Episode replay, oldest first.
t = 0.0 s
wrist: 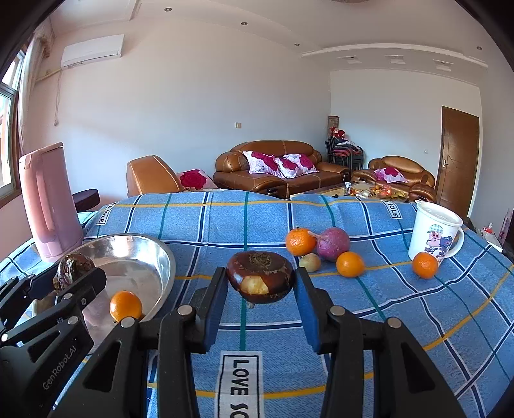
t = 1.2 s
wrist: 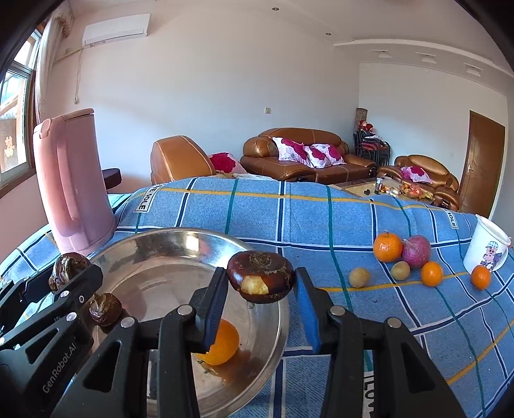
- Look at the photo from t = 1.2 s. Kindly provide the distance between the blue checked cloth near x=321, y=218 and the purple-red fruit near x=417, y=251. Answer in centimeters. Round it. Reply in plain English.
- The distance is about 16 cm.
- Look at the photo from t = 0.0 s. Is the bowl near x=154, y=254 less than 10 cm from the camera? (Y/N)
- N.
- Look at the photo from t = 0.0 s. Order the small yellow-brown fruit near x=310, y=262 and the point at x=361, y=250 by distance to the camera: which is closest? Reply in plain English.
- The small yellow-brown fruit near x=310, y=262 is nearer the lens.
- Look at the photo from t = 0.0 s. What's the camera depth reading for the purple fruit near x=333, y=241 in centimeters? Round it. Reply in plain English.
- Maybe 26 cm.
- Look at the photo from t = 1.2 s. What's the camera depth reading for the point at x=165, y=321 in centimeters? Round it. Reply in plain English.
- I'd estimate 7 cm.
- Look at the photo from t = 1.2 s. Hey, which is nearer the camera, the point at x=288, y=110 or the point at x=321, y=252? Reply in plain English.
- The point at x=321, y=252 sits closer.
